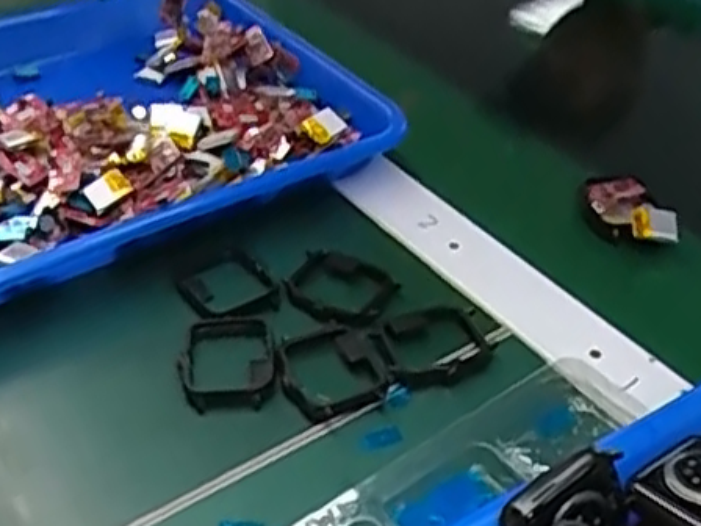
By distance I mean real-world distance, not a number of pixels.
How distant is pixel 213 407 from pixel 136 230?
0.323 feet

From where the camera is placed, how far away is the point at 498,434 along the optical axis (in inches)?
13.39

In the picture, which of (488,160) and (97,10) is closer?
(97,10)

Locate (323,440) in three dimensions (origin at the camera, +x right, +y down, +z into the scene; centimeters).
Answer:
(-1.0, 6.8, 35.0)

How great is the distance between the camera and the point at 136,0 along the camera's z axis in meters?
0.602

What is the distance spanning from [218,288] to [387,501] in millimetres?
141

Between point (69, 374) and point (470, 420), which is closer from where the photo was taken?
point (470, 420)

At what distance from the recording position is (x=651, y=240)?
1.476ft

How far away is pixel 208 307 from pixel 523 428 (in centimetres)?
14.4

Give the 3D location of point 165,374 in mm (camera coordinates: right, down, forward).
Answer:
(-74, 45, 366)

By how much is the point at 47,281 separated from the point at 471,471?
0.657 ft

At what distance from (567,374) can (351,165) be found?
162mm

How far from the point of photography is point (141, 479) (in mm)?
333

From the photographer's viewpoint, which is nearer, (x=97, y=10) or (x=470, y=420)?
(x=470, y=420)

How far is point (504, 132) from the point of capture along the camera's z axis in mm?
1504

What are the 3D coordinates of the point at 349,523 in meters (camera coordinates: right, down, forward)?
(0.000, 0.087, 0.307)

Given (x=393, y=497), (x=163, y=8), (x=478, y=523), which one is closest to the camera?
(x=478, y=523)

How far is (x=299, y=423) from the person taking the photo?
353 mm

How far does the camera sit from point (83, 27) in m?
0.601

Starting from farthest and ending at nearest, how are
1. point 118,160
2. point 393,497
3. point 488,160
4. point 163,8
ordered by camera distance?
point 488,160
point 163,8
point 118,160
point 393,497

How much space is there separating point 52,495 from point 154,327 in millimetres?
87

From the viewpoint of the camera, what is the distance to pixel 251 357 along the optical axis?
0.377 meters

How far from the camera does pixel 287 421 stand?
0.355 meters
